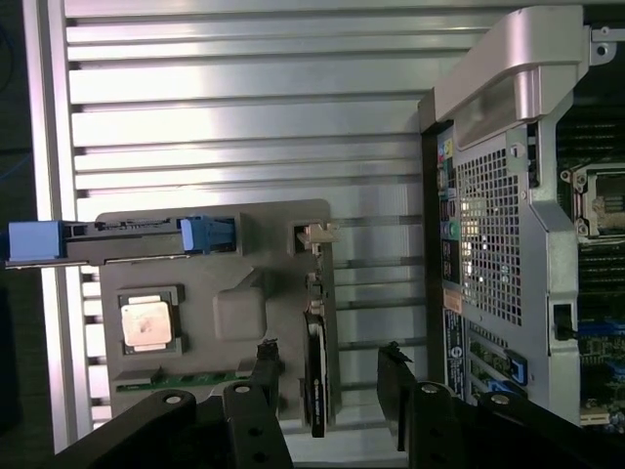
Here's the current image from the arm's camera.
> What's the camera depth reading for pixel column 308, row 69? I need it in cm.
36.3
> farther from camera: pixel column 598, row 38 or pixel column 147, row 135?
pixel column 147, row 135
> What's the distance from my viewpoint to pixel column 61, row 24? I need it in cm.
35.7
> So how far is pixel column 233, row 149 from pixel column 585, row 347? I need it in cm.
38.2
> how far apart pixel column 61, row 24 and pixel column 598, row 38
I need it in cm.
42.8
> depth of pixel column 233, row 149
I need it in cm.
36.4
> what's the real distance pixel column 312, row 266 to pixel column 147, row 135
I need it in cm.
19.9
> What's the camera's distance to pixel column 312, row 266? I need it in cm.
36.3
